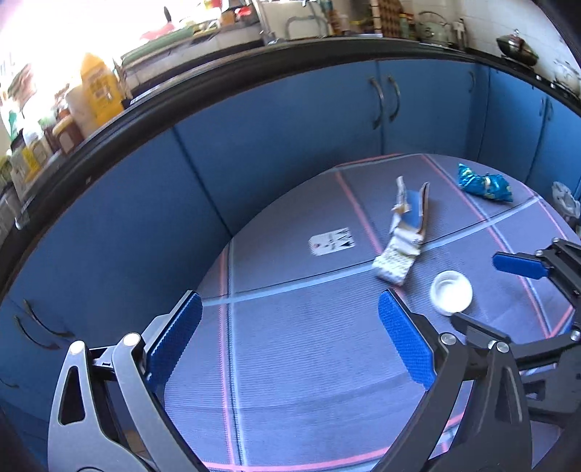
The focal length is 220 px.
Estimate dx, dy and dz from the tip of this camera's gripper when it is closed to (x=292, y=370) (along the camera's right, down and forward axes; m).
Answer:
(0.002, 0.073, 0.022)

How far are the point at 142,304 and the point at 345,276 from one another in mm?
298

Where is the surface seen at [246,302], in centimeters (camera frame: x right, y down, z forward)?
(-4.1, 6.5, 20.3)

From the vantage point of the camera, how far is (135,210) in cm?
21.9

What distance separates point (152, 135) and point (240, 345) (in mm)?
231

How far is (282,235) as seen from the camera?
9.84 inches

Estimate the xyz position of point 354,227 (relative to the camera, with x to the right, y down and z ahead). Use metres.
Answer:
(0.070, -0.007, 0.236)

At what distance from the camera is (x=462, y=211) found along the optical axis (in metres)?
0.213

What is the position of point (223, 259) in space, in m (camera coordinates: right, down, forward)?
(-0.075, 0.029, 0.245)

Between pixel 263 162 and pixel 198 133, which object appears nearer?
pixel 198 133

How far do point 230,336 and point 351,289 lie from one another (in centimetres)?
11.7

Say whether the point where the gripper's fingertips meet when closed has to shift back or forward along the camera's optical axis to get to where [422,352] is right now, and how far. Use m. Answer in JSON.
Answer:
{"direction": "back", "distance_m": 0.067}

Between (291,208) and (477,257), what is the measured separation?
22.7 centimetres

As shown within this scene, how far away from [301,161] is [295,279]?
19.9 cm

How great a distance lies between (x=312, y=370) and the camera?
15.0 centimetres

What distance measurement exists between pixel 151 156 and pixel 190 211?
0.293 feet

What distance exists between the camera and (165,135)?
0.202 m

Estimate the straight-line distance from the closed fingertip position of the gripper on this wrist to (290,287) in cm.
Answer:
7.6

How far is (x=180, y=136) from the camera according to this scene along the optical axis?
21.5 cm

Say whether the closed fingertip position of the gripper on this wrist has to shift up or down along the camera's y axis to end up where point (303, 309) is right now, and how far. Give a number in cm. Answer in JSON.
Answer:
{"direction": "down", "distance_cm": 3.1}

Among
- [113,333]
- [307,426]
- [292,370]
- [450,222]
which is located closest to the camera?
[307,426]

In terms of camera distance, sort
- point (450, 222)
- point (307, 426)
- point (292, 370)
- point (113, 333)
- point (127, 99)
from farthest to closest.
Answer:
point (127, 99) > point (113, 333) > point (450, 222) > point (292, 370) > point (307, 426)

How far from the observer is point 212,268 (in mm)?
240

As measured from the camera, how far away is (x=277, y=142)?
11.52 inches

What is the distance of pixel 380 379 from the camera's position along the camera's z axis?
0.435ft

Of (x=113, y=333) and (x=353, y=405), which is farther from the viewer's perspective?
(x=113, y=333)

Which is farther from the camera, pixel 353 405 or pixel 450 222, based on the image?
pixel 450 222
